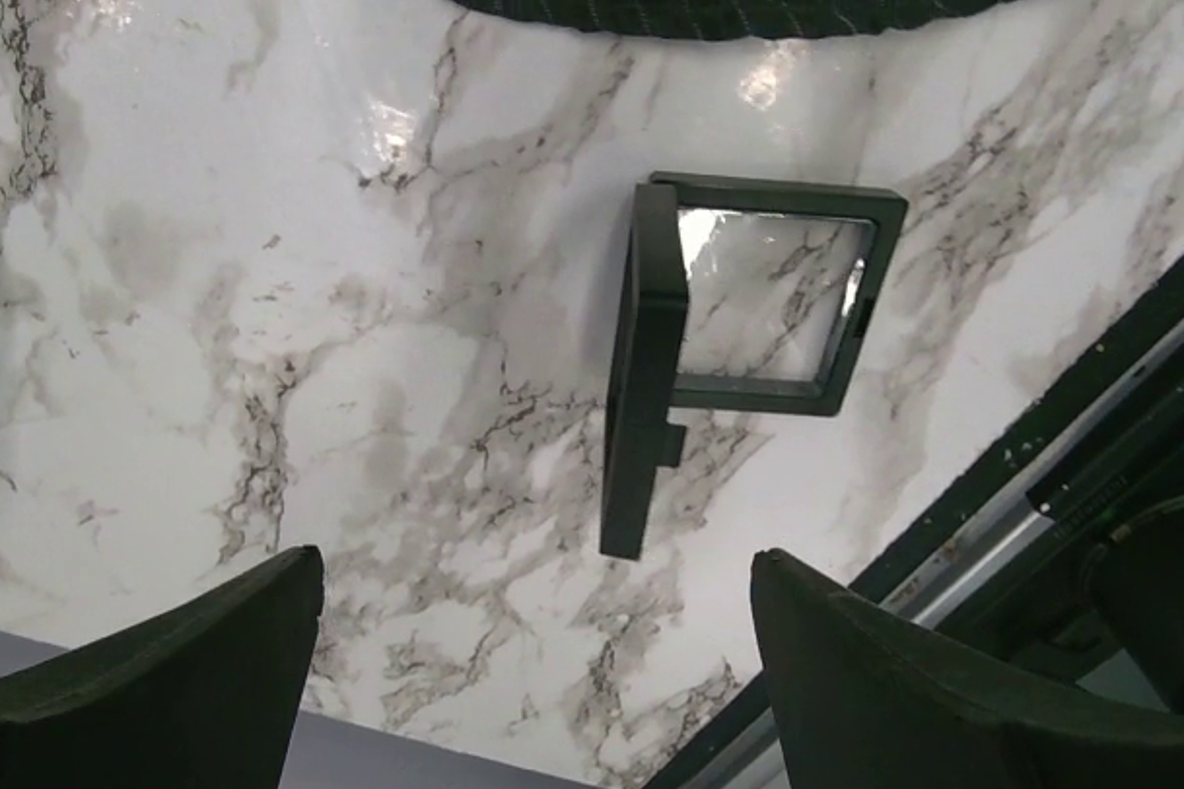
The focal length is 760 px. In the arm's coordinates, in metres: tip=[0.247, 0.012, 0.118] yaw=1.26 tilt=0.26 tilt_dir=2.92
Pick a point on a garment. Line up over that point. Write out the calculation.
Garment: at (759, 22)
Going straight down, the gripper lands at: (554, 332)
Error right in the picture ≈ 0.050 m
Error up in the picture ≈ 0.084 m
Picture right, in the arm's axes = (cos(yaw), sin(yaw)) = (cos(1.26), sin(1.26)) = (0.306, 0.952)
Picture up, in the arm's axes = (-sin(yaw), cos(yaw)) = (-0.952, 0.306)
Move = error right × picture right + error up × picture up = 0.050 × (0.306, 0.952) + 0.084 × (-0.952, 0.306) = (-0.065, 0.073) m
Target = tip + move = (0.247, 0.012) + (-0.065, 0.073) = (0.182, 0.085) m
Distance to move = √((-0.065)² + 0.073²) = 0.098 m
Lined up before the move (within 0.02 m)? 0.098 ≥ 0.02, so no
